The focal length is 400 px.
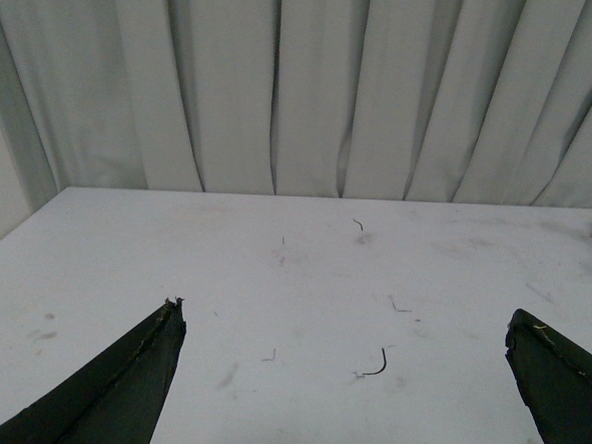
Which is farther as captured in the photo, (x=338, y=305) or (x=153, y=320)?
(x=338, y=305)

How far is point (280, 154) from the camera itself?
64.9cm

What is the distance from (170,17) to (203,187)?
10.74 inches

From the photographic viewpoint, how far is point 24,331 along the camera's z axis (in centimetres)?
43.2

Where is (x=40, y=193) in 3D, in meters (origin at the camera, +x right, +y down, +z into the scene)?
(-0.418, -0.046, 0.658)

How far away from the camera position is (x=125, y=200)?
680mm

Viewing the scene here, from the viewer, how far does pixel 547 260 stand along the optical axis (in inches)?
22.23

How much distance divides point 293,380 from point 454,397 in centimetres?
15.2

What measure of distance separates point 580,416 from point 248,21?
1.829 feet

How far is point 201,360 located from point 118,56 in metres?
0.448

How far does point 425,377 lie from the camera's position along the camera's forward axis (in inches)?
15.33

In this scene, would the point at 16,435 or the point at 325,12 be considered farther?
the point at 325,12

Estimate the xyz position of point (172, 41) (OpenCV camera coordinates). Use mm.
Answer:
(-170, -249, 552)

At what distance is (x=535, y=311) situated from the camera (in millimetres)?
476

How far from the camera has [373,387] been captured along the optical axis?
379 mm

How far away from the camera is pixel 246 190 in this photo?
0.701 m

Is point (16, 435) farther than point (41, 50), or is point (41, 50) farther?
point (41, 50)

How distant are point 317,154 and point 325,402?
393 mm

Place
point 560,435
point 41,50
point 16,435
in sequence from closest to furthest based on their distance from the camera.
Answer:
1. point 16,435
2. point 560,435
3. point 41,50

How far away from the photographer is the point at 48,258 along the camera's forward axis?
54.5 cm

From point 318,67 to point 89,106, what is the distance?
0.360 m

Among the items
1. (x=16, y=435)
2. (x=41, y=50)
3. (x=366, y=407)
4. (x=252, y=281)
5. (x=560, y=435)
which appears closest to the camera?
(x=16, y=435)

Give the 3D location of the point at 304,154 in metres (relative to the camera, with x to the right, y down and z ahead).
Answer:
(0.013, -0.108, 0.647)
